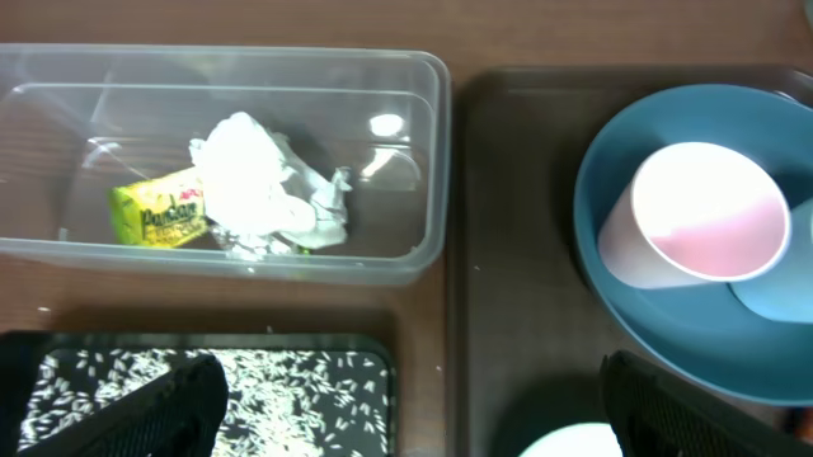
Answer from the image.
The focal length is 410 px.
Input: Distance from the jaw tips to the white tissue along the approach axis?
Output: 164 mm
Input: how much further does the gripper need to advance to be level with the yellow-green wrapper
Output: 212 mm
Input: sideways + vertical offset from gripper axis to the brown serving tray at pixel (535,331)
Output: 86 mm to the right, 114 mm down
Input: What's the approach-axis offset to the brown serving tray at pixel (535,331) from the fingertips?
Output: 150 mm
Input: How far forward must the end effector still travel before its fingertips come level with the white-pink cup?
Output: 164 mm
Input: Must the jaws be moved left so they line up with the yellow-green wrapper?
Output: yes
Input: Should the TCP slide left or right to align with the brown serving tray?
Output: right
